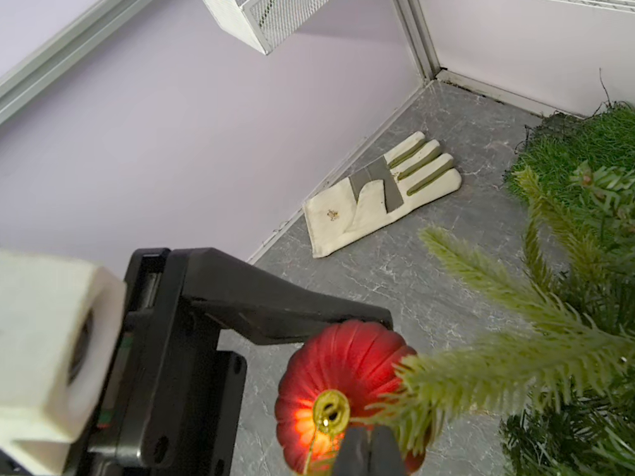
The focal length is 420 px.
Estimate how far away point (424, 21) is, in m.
0.739
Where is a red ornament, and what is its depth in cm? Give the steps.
Location: (340, 375)
Endpoints: (277, 438), (388, 329)
Span in the image = √((388 - 277)² + (438 - 329)²) = 156 px
Real span ≈ 4.7 cm
Depth = focal length · real span / span in the image = 420 · 4.7 / 156 = 12.7 cm
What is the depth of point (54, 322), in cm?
8.0
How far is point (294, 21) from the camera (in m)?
0.498
